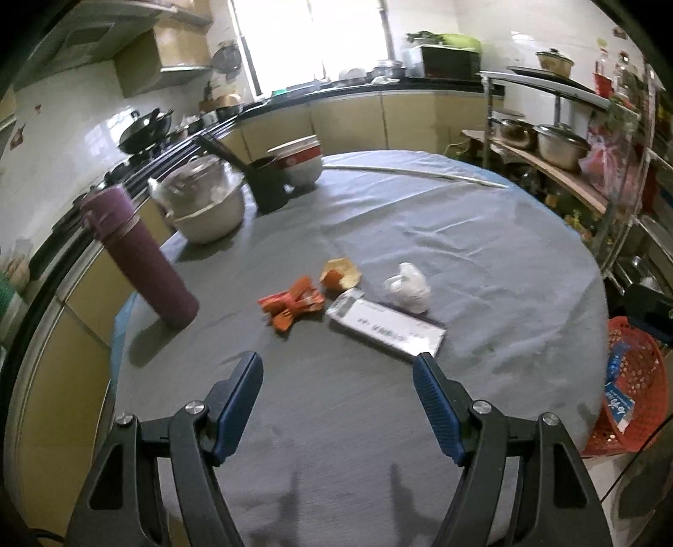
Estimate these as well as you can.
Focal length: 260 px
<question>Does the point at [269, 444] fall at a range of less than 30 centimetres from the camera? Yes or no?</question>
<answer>yes</answer>
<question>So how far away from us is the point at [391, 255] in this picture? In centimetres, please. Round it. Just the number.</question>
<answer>35</answer>
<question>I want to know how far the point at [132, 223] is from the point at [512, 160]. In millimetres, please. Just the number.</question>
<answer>1393</answer>
